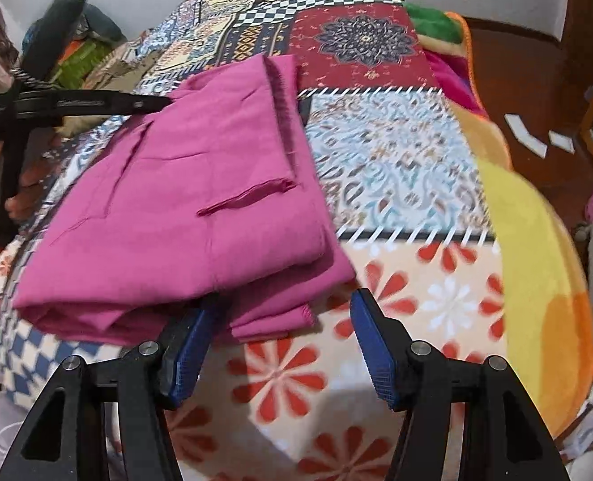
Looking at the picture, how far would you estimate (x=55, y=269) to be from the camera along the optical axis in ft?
0.308

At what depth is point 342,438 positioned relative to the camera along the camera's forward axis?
9.1cm

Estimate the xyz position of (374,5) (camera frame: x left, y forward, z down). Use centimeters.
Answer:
(-11.5, 27.0, -32.5)

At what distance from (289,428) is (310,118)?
21.1 cm

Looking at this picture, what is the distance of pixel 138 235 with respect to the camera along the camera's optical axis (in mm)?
112

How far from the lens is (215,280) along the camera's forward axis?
10.1 cm

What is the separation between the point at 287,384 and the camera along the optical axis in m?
0.105

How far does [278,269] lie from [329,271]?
0.022 m

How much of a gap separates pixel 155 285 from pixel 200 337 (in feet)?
0.093

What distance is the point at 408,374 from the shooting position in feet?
0.226

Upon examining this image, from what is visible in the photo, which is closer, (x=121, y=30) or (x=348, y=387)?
(x=348, y=387)

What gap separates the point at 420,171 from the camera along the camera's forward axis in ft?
0.506

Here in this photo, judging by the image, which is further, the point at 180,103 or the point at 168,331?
the point at 180,103

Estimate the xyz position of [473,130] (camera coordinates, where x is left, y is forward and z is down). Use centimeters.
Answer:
(-16.2, 19.8, -9.7)

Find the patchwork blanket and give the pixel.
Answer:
(384, 163)

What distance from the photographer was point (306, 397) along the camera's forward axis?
10.2 centimetres

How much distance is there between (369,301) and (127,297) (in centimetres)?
9.6

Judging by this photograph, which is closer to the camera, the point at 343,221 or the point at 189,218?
the point at 189,218
